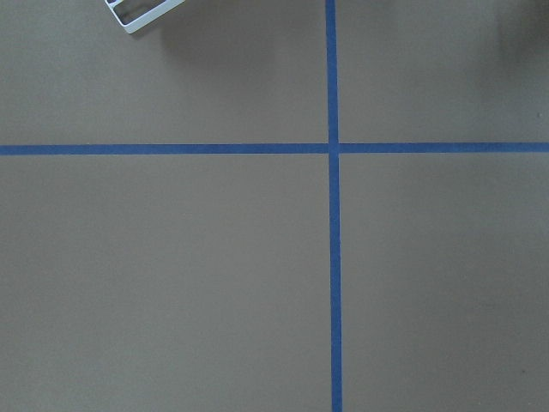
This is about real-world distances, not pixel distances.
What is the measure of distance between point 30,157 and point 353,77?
0.328 m

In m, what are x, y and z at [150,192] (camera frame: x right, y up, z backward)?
(-0.121, 0.015, -0.388)

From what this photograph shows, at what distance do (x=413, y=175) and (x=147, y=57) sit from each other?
0.287 m

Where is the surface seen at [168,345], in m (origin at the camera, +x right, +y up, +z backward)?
(-0.101, -0.130, -0.378)

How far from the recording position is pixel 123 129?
0.392m

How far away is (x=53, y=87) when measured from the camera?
395 mm

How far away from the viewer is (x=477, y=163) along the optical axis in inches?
15.31

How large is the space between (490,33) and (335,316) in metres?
0.320

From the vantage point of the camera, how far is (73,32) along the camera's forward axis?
0.399 m

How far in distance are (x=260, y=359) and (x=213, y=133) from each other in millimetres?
221

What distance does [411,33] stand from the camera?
0.398 meters

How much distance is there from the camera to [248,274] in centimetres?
38.2

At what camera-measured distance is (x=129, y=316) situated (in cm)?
38.0

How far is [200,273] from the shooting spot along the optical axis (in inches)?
15.05

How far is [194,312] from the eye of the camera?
380 mm

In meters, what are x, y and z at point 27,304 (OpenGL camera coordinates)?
(-0.236, -0.092, -0.380)

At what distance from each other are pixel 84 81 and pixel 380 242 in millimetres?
331

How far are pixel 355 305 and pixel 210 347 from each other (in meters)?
0.143
